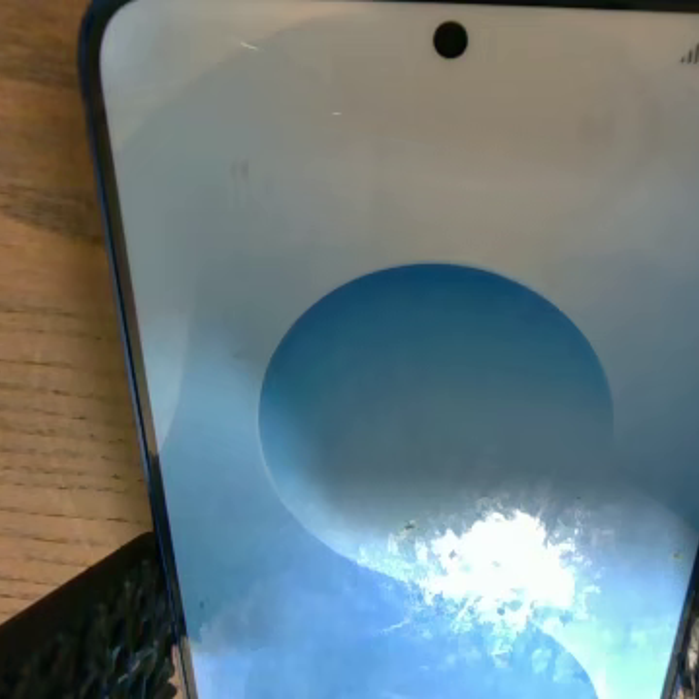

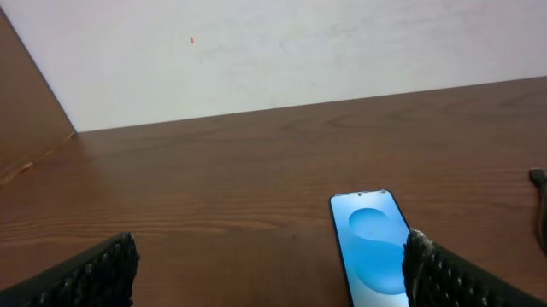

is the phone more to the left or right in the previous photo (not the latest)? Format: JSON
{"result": "right"}

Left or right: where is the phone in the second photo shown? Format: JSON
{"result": "right"}

